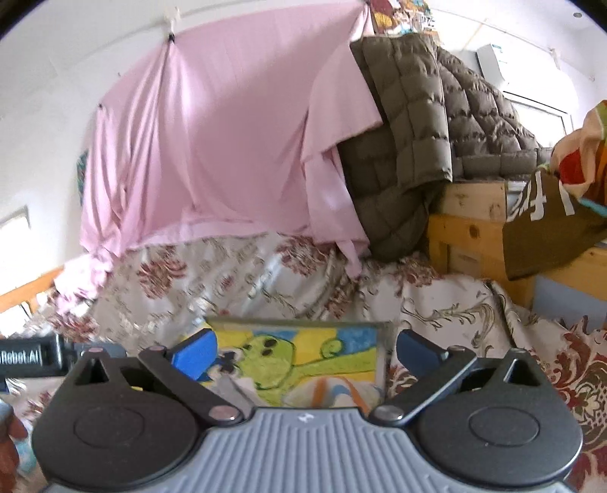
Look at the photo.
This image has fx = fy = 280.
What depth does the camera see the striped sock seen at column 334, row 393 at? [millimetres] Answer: 248 millimetres
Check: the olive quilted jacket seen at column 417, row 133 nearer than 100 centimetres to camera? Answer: yes
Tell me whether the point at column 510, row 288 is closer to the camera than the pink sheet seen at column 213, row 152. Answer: yes
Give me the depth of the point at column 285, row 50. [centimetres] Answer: 90.9 centimetres
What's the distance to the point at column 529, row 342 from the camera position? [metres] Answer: 0.209 metres
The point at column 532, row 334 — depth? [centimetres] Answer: 22.2 centimetres
